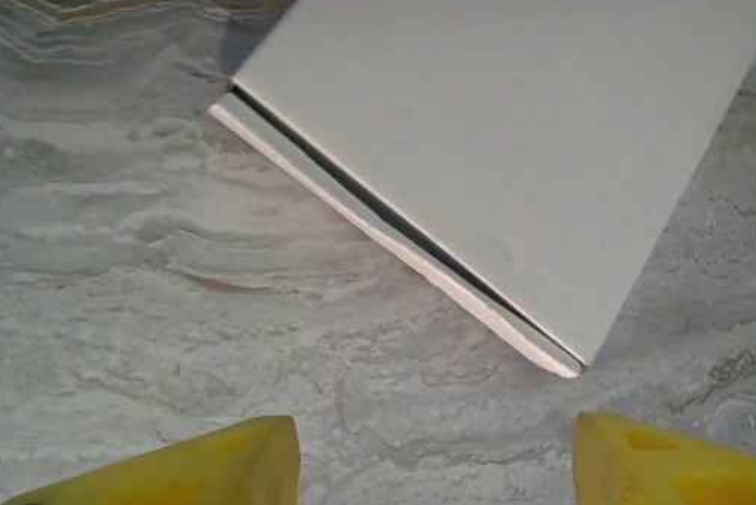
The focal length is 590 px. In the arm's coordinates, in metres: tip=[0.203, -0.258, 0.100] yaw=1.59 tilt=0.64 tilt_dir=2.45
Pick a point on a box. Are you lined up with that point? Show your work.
Box: at (537, 76)
Going straight down, the gripper lands at: (304, 354)
Error right in the picture ≈ 0.058 m
Error up in the picture ≈ 0.079 m
Picture right, in the arm's axes = (cos(yaw), sin(yaw)) = (cos(1.59), sin(1.59)) = (-0.019, 1.000)
Picture up, in the arm's axes = (-sin(yaw), cos(yaw)) = (-1.000, -0.019)
Move = error right · picture right + error up · picture up = 0.058 · (-0.019, 1.000) + 0.079 · (-1.000, -0.019) = (-0.080, 0.056) m
Target = tip + move = (0.203, -0.258) + (-0.080, 0.056) = (0.123, -0.202) m
Length of the move = √((-0.080)² + 0.056²) = 0.098 m
Lined up (within 0.02 m)? 0.098 ≥ 0.02, so no
